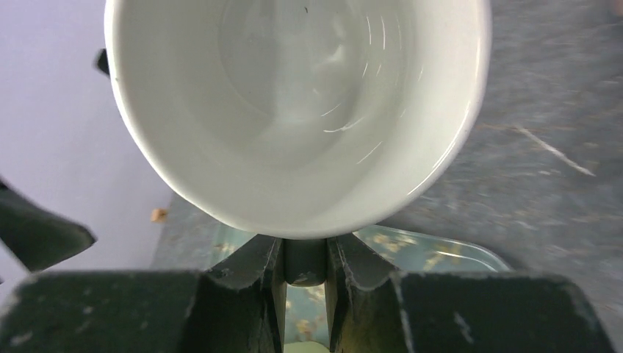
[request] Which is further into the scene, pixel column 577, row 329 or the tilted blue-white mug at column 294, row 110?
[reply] the tilted blue-white mug at column 294, row 110
